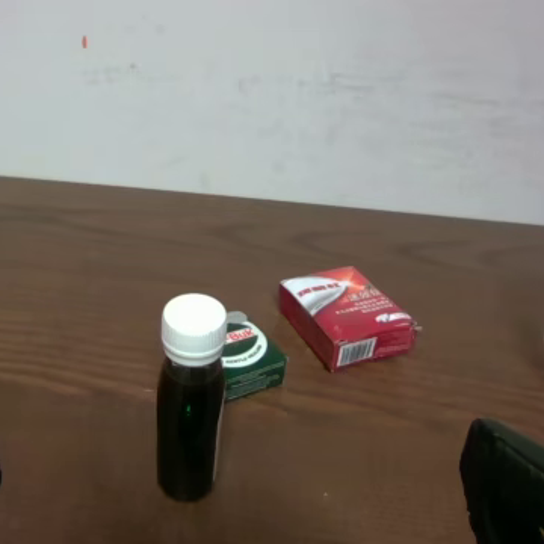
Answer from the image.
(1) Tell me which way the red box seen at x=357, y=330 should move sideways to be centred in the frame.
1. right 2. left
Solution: 2
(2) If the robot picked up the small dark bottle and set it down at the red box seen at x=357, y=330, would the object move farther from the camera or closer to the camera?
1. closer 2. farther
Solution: 2
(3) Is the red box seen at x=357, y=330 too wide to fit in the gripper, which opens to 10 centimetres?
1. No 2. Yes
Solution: 1
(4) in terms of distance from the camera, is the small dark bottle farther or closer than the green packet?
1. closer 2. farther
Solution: 1
